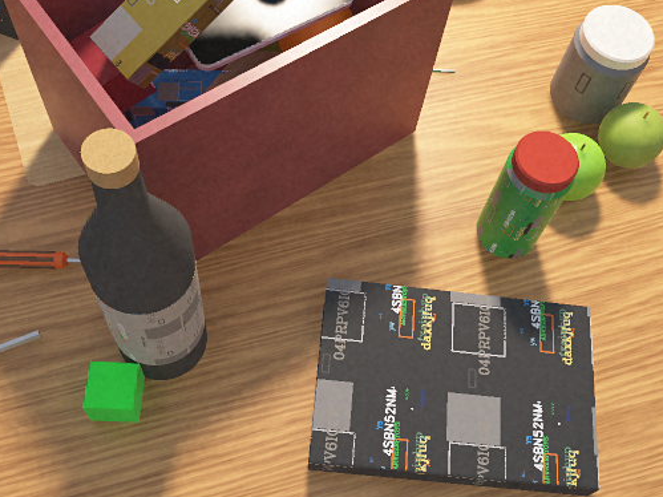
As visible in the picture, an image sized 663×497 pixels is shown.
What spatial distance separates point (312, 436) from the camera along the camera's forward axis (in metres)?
0.688

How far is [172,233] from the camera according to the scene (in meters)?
0.560

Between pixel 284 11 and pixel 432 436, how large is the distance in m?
0.386

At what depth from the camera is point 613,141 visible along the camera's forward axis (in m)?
0.831

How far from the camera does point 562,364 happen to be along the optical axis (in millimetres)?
733

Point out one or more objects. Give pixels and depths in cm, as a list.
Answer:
- book (455, 390): 71.5 cm
- jar (526, 193): 70.4 cm
- bottle (140, 263): 54.9 cm

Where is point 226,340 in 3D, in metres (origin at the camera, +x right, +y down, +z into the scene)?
(-0.093, 0.083, 0.751)

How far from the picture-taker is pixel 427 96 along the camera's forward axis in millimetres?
891

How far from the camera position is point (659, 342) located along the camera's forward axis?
782 mm

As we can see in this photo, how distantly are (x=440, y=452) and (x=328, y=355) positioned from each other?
0.409 ft

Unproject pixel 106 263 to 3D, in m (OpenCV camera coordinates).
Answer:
(-0.145, 0.010, 0.551)

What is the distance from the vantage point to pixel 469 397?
71.3 cm

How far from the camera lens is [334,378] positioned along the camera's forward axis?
712mm
